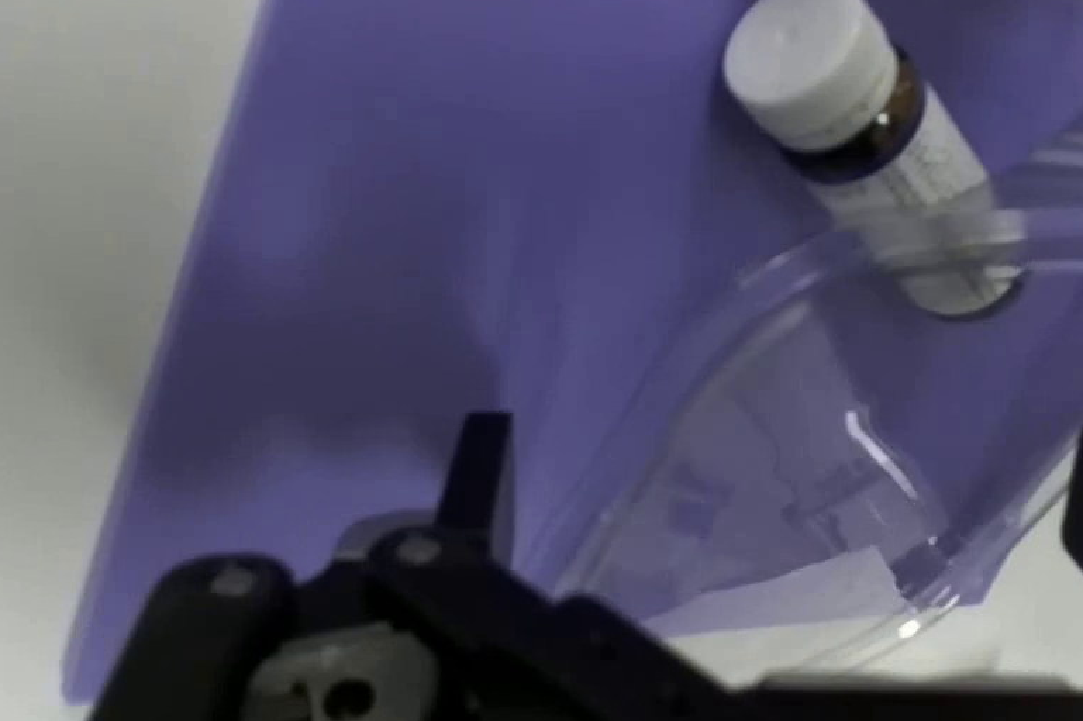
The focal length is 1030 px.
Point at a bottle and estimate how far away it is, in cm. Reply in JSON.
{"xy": [834, 92], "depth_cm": 14.7}
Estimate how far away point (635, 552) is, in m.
0.209
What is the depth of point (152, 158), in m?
0.120
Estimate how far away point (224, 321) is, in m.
0.135
